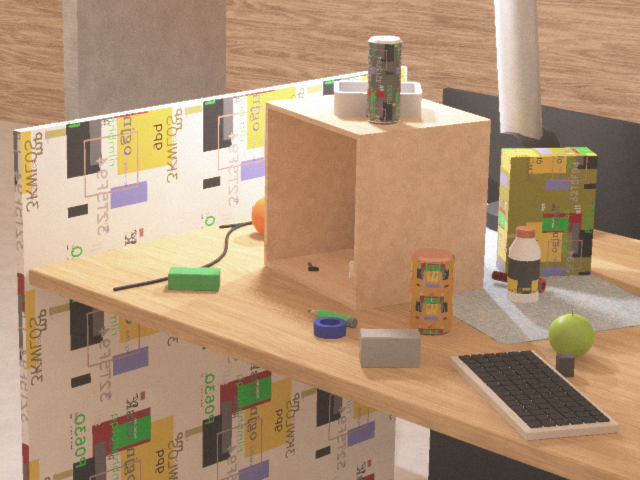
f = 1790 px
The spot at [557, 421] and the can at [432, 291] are 42 cm apart.
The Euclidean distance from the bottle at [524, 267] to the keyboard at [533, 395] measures 47 cm.
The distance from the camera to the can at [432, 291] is 269 cm.
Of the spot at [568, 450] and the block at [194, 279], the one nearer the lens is the spot at [568, 450].
